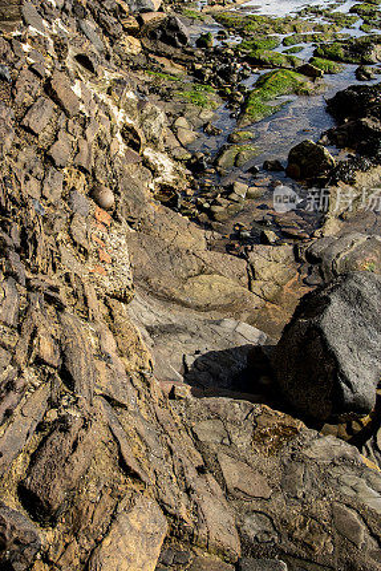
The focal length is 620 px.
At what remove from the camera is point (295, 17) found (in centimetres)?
2705

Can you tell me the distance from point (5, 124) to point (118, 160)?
3.69 metres

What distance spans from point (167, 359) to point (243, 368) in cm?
114

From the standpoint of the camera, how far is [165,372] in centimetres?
863

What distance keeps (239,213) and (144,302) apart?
14.6 feet

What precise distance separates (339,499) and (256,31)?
21.9 metres

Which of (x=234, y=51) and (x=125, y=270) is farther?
(x=234, y=51)

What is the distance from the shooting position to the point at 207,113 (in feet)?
58.9

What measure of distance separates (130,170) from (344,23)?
1898 centimetres

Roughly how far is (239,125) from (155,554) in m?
14.2

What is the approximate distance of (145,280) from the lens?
10.7 m

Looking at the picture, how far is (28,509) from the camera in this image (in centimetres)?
494

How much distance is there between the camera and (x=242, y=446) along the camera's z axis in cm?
736

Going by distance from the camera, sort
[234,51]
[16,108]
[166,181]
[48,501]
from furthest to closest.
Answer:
1. [234,51]
2. [166,181]
3. [16,108]
4. [48,501]

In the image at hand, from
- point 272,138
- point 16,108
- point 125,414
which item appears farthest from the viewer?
point 272,138

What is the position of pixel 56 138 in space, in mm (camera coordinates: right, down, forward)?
(-2144, -2346, 9521)

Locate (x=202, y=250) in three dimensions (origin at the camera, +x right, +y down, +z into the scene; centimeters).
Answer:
(22, -70, 1193)

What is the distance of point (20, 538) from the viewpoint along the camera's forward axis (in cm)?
468

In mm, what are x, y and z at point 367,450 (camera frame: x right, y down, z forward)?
(2140, 1984, 8213)

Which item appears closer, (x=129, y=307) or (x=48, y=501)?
(x=48, y=501)

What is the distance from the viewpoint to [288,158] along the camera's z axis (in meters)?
15.8

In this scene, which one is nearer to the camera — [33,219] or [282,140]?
[33,219]

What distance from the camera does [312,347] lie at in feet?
27.0
